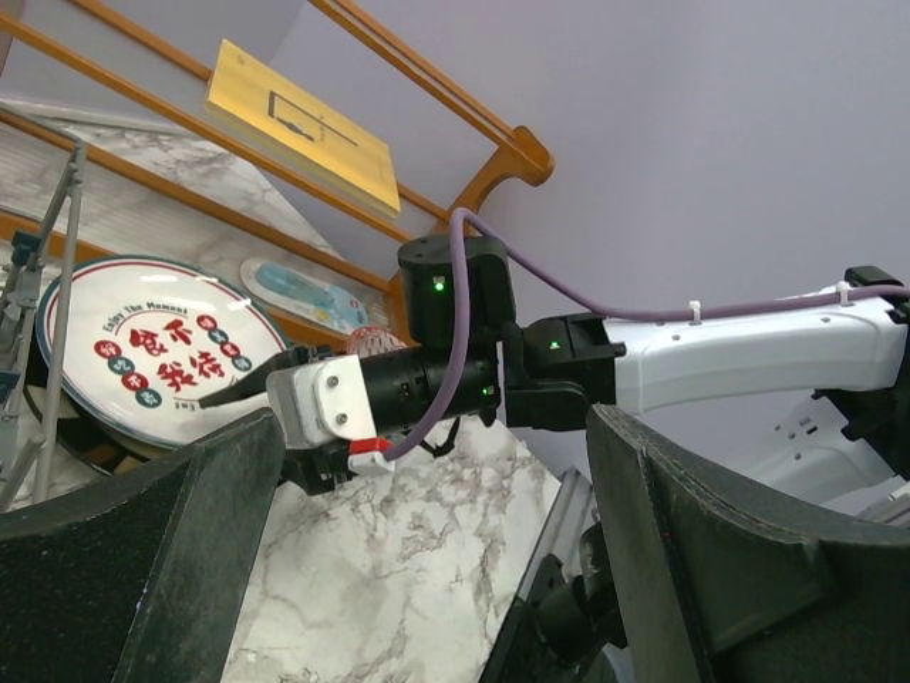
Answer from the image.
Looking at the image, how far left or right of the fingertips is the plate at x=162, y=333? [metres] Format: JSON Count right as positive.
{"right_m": -0.238}

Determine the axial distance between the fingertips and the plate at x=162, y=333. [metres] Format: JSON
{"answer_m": 0.225}

